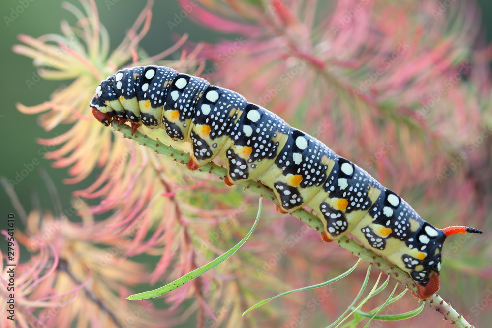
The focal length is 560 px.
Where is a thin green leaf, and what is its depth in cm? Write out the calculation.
Location: (196, 271)
Endpoints: (130, 300), (259, 217)
Apparent size = sqrt((259 - 130)**2 + (300 - 217)**2) = 153 px
True size ~ 2.9 cm
Distance from the camera = focal length * true size / apparent size = 560 * 2.9 / 153 = 10.6 cm
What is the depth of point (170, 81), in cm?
13.3
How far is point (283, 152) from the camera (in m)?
0.134
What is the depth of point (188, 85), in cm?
13.2
